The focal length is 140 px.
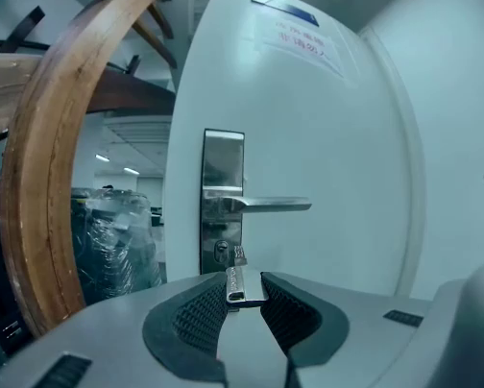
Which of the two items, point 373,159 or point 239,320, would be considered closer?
point 239,320

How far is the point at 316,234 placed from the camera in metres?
0.271

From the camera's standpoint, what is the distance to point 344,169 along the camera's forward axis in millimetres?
301

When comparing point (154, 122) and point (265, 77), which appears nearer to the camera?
point (265, 77)

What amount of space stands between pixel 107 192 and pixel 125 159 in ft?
12.822

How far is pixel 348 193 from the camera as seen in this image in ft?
0.986

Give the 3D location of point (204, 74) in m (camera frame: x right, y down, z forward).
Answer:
(-0.071, -0.235, 0.237)

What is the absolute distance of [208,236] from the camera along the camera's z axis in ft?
0.705

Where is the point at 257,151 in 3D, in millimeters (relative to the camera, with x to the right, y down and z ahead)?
(28, -74, 251)

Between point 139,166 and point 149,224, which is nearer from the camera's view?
point 149,224

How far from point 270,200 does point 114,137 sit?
3827 mm

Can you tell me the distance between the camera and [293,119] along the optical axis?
27.4cm

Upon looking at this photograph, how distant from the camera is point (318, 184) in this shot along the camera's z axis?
27.8cm

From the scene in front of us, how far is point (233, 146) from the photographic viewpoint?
0.779 feet

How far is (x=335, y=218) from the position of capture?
0.939ft

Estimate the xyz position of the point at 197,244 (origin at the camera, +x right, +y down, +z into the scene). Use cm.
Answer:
(-7.0, 7.9, 21.4)

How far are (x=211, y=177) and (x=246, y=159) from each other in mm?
68

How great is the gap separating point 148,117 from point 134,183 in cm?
292.6

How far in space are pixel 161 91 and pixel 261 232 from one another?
153.8 cm

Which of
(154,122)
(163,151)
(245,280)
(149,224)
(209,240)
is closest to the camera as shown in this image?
(245,280)

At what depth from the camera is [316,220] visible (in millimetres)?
273

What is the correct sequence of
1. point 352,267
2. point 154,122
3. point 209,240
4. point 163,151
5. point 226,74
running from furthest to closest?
1. point 163,151
2. point 154,122
3. point 352,267
4. point 226,74
5. point 209,240

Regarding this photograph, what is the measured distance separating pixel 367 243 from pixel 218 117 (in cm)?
47.6
